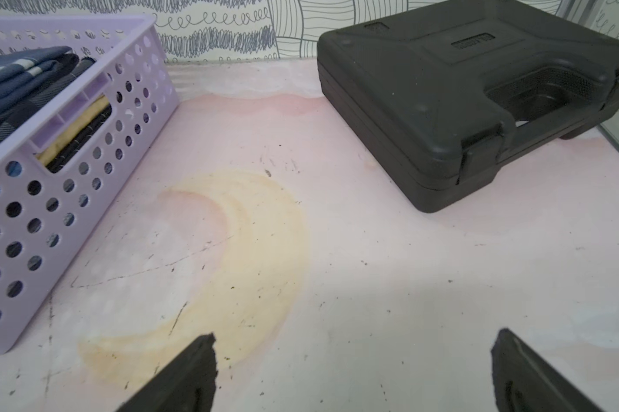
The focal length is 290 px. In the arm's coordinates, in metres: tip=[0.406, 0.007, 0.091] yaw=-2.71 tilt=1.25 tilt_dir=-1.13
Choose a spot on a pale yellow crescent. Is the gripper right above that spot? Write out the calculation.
Pale yellow crescent: pixel (262, 242)
Where the gripper would land: (353, 404)
Error right in the image: about -0.067 m
Error up in the image: about 0.090 m
Image right, in the arm's axes = (cos(yaw), sin(yaw)) = (cos(-2.71), sin(-2.71)) = (-0.908, -0.418)
Image up, in the arm's axes = (-sin(yaw), cos(yaw)) = (0.418, -0.908)
Move = error right * image right + error up * image up = -0.067 * (-0.908, -0.418) + 0.090 * (0.418, -0.908) = (0.098, -0.054) m
Target = tip + move = (0.406, 0.007) + (0.098, -0.054) = (0.504, -0.047) m
Length of the move = sqrt(0.098^2 + (-0.054)^2) = 0.112 m
Lined up (within 0.02 m)? 0.112 >= 0.02, so no
